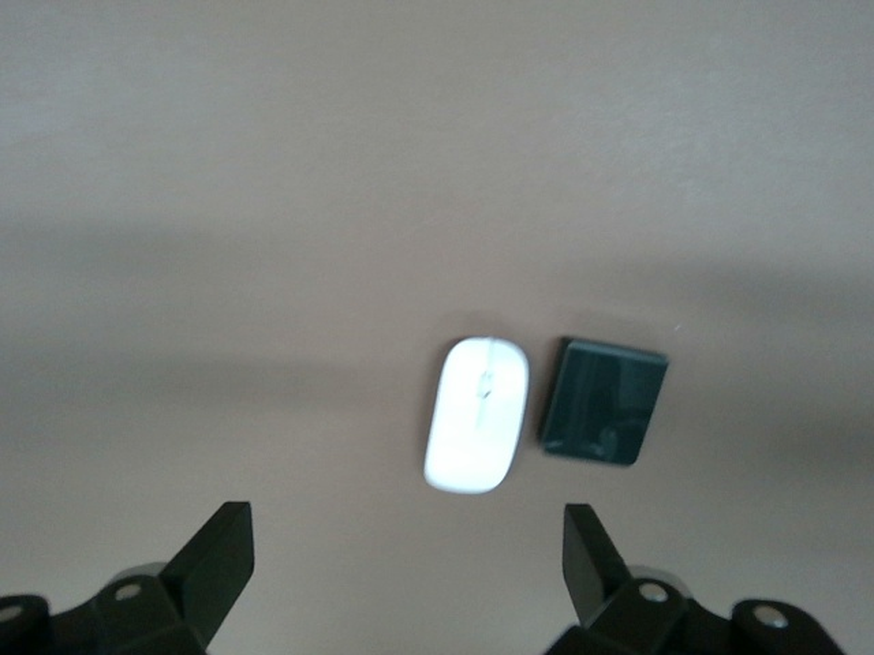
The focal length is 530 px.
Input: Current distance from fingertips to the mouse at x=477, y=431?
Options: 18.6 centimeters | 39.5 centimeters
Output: 18.6 centimeters
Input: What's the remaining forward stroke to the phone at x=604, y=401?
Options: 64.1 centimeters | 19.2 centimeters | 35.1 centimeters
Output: 19.2 centimeters
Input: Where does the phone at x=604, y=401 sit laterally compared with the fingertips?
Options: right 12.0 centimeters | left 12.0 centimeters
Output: right 12.0 centimeters
